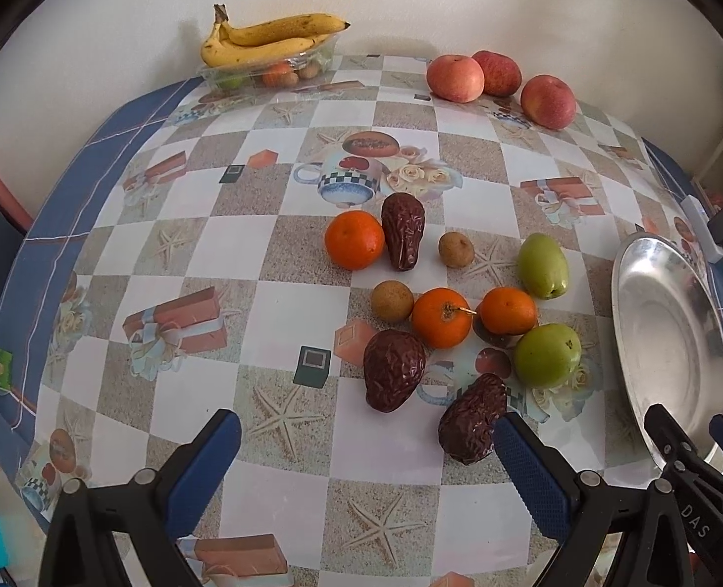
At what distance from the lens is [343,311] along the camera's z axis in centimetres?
20.1

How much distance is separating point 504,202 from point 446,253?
0.324 ft

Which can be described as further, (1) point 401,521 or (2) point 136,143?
(2) point 136,143

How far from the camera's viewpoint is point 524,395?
0.568 ft

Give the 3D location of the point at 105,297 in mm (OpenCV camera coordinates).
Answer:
(-238, -3, 210)

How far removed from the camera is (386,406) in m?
0.16

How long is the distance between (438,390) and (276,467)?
111mm

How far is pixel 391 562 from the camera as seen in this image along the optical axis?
127 millimetres

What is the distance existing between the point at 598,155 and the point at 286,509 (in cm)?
51.1

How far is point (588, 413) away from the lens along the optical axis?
0.539ft

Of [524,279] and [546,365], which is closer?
[546,365]

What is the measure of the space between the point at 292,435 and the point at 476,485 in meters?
0.12

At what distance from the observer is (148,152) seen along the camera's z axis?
299 mm

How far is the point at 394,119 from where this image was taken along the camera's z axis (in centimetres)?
29.1

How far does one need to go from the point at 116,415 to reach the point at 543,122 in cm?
55.2

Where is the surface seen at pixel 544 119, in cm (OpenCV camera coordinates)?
(23.4, -23.5, 29.6)

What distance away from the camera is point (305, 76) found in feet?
1.16

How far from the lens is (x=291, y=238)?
0.23 m

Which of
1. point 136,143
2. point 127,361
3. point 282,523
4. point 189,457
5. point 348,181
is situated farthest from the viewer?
point 136,143

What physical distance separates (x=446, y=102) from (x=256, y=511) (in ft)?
1.48

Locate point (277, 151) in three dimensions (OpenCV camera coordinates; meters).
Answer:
(-0.083, -0.143, 0.273)

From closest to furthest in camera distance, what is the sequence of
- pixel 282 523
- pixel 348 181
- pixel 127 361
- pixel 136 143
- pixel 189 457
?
pixel 189 457, pixel 282 523, pixel 127 361, pixel 348 181, pixel 136 143
